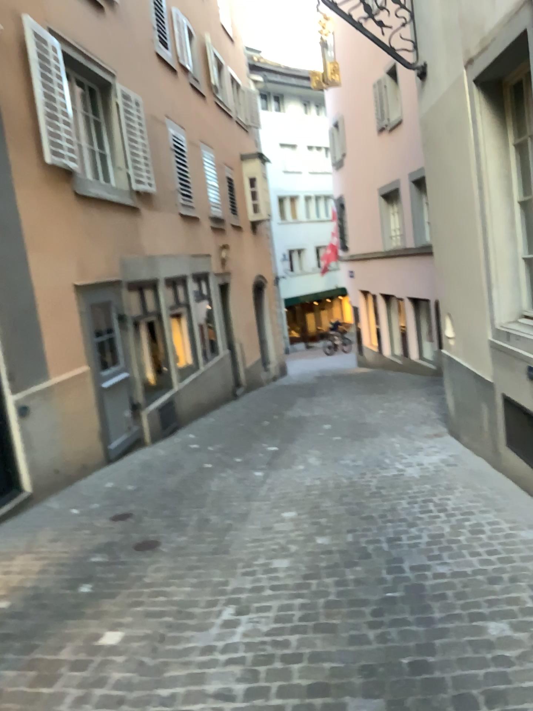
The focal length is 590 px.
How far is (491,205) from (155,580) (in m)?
3.33

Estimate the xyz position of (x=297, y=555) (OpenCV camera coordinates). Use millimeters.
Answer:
(184, 1202, 3434)

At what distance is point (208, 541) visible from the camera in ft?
12.7

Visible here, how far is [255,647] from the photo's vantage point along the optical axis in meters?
2.48

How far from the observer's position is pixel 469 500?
3.98 m

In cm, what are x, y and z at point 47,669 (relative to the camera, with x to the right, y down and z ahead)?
(-92, 136, 251)

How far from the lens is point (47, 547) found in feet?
13.2

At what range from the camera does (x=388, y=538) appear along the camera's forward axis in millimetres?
3502

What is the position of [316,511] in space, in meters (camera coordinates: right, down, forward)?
(0.37, 1.17, 4.23)

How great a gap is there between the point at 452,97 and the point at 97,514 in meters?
4.19

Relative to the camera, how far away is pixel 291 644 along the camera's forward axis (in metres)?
2.46

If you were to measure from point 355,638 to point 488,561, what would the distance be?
0.96 m

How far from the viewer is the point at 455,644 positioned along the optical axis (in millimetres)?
2305

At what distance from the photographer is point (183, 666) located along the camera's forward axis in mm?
2408

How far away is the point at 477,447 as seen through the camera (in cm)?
494

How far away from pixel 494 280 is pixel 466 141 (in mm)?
1019

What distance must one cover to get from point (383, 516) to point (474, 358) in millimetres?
1586
